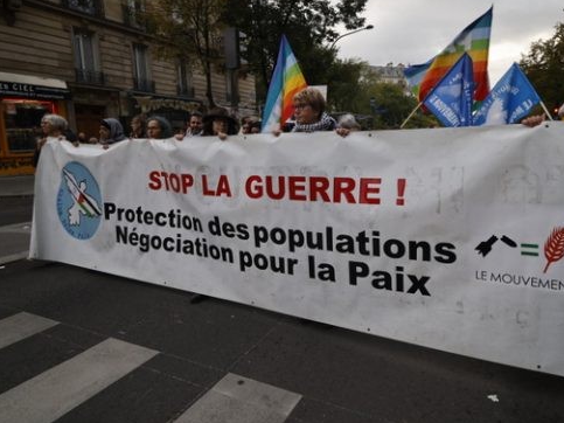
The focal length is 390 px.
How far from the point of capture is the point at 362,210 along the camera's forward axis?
2.85 metres

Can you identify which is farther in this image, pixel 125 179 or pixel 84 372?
pixel 125 179

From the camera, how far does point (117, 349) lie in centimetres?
323

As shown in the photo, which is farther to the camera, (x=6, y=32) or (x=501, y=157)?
(x=6, y=32)

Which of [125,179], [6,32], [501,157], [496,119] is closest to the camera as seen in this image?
[501,157]

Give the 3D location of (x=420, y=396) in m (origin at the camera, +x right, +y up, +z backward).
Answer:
(0.88, -1.15, -2.41)

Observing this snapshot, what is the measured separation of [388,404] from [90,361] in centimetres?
214

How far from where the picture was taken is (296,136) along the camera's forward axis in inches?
123

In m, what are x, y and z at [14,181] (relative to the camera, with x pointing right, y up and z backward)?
(-9.62, 1.16, -15.79)

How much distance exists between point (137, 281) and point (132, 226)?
681mm

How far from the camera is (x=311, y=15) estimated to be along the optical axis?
19.7 m

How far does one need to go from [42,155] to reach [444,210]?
478 cm

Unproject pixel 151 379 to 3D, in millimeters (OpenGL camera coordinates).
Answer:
(-847, -1115, -2823)

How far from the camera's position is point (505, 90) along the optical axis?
16.8ft

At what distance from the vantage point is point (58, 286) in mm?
4616

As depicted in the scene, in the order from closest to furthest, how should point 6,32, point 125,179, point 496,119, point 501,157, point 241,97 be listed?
point 501,157 → point 125,179 → point 496,119 → point 6,32 → point 241,97

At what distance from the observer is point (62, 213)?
503 centimetres

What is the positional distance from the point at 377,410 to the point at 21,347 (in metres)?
2.76

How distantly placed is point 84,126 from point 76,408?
66.6ft

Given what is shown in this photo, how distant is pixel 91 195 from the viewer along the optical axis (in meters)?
4.67

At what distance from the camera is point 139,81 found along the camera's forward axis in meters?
22.5

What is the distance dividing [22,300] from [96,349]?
5.07 ft

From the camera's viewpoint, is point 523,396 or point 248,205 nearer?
point 523,396
